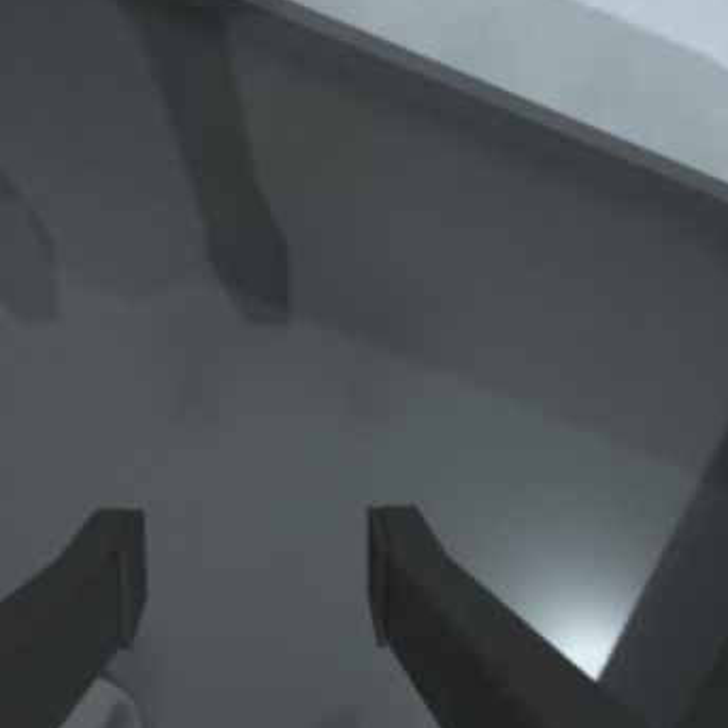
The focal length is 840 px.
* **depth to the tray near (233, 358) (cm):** 20.0
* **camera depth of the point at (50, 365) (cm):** 19.8
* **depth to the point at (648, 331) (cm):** 20.6
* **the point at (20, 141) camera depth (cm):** 18.4
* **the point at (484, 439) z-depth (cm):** 21.0
